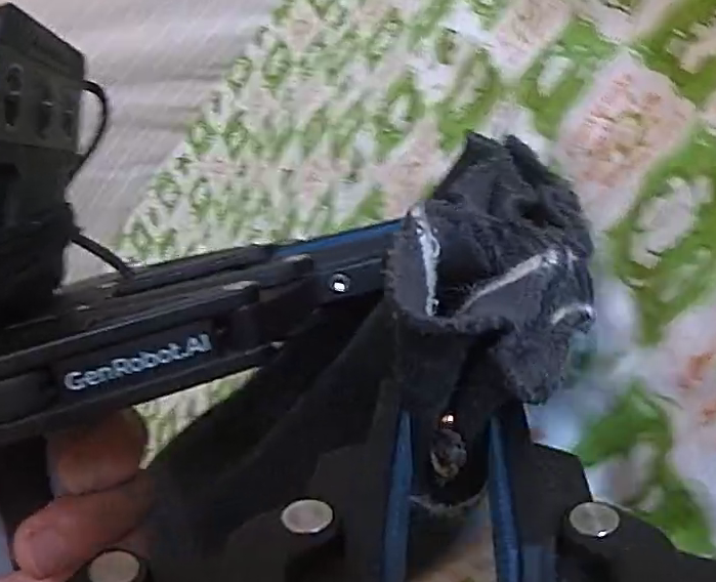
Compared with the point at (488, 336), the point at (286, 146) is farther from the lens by 0.366 meters.
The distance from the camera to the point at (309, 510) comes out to 0.080 meters.
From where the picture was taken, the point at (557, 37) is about 0.213 meters away.
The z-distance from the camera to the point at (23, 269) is 0.141 meters.
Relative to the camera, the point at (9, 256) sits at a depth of 0.139 meters.
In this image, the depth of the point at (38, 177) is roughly 0.150 meters.
